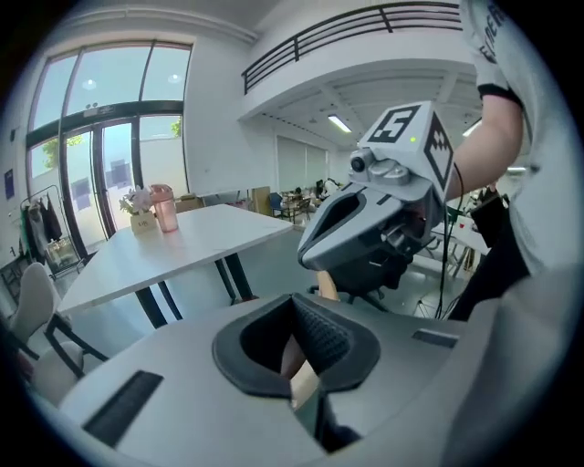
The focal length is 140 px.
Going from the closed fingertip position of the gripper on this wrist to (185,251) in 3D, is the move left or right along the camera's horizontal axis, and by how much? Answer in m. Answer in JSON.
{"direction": "left", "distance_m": 0.280}

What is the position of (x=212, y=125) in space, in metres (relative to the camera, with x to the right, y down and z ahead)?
(-1.665, -2.254, 2.318)

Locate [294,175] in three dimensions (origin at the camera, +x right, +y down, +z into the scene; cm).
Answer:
(18.3, -196.4, 480.4)

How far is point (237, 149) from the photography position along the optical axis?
2.929m

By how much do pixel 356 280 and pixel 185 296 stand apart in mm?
1430

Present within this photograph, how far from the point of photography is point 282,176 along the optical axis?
14.235 ft

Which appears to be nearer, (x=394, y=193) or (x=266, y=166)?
(x=394, y=193)

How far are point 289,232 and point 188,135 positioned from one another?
9.328 feet

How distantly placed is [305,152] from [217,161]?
11.680 ft

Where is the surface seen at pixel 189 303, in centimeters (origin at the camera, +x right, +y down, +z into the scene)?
(-88.8, 66.0, 97.8)

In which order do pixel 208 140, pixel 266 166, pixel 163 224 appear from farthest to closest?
pixel 266 166, pixel 208 140, pixel 163 224

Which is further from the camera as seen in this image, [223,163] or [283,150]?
[283,150]

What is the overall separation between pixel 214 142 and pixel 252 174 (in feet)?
3.983

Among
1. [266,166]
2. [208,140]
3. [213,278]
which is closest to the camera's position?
[213,278]

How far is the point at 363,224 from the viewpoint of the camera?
10.0cm

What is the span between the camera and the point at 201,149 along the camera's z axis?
2.328m

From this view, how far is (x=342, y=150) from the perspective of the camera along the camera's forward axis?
5800mm

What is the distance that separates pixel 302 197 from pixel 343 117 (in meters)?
2.946

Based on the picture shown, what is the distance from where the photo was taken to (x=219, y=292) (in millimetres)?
1148

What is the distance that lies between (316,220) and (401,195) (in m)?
0.091

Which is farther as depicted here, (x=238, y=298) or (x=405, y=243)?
(x=238, y=298)

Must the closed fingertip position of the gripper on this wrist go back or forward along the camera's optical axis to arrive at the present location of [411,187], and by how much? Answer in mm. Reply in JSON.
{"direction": "back", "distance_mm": 25}

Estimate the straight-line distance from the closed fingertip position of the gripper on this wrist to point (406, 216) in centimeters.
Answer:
11.3

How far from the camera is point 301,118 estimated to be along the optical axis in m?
3.413

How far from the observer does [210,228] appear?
468mm

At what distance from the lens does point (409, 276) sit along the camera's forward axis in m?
1.187

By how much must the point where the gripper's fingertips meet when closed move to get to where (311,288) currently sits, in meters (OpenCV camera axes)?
(0.183, 0.456, 1.004)
